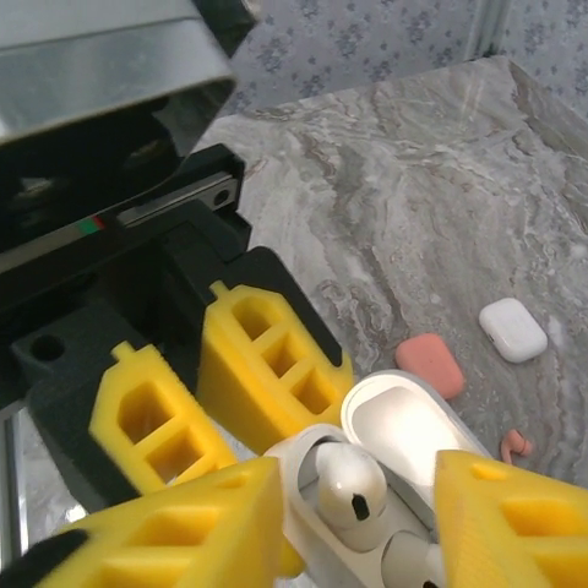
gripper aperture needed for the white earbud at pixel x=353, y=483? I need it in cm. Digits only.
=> 1.4
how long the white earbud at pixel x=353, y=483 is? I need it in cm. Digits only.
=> 2.2
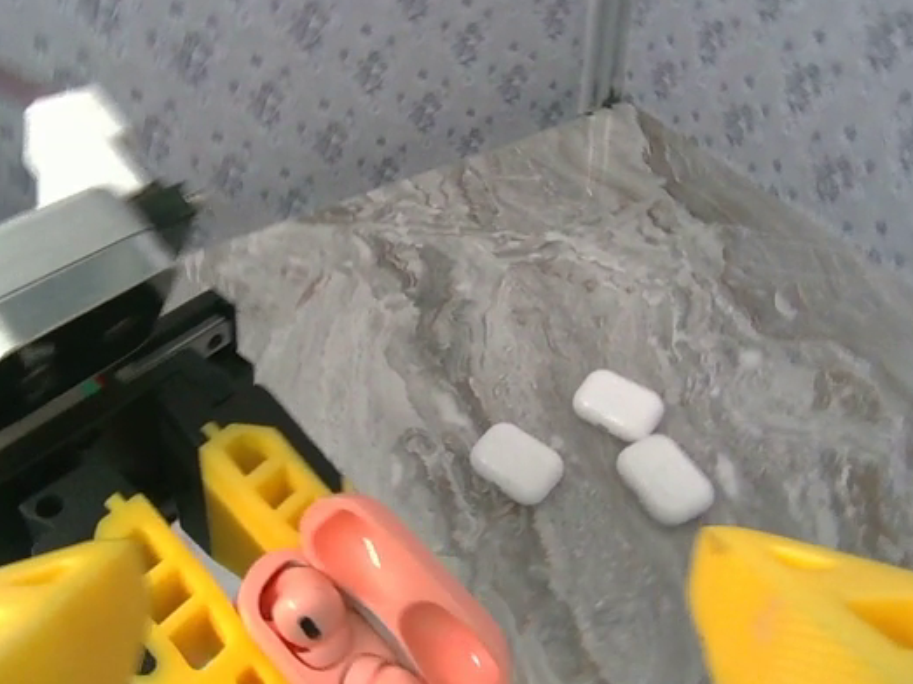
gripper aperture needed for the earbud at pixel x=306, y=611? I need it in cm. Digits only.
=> 1.5
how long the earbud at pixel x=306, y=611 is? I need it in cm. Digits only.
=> 2.3
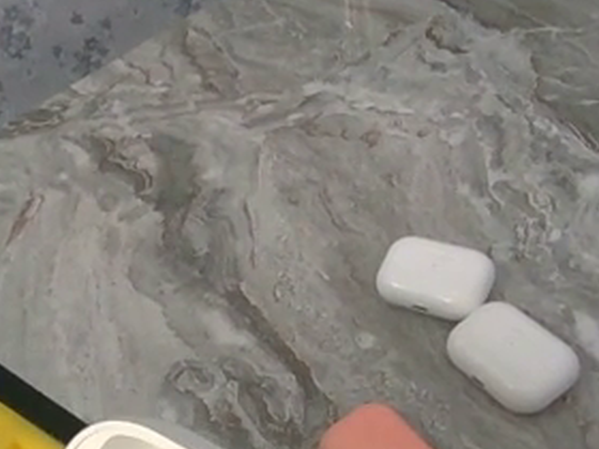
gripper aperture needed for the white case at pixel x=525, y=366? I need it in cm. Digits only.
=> 5.7
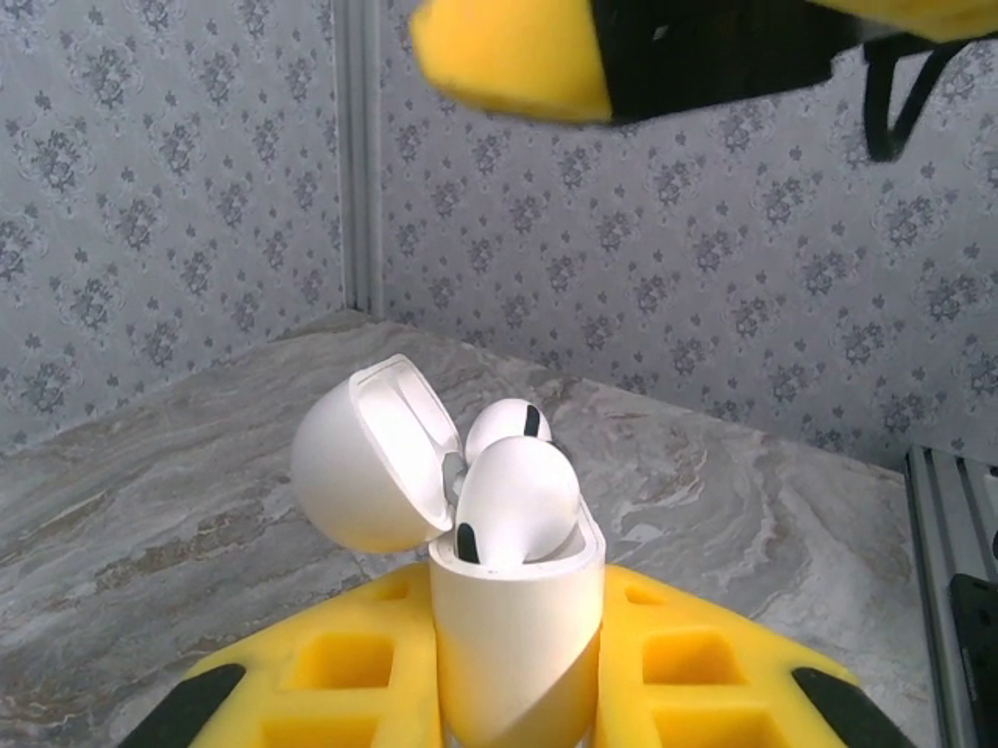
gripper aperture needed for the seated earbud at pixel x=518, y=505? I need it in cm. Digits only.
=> 1.4
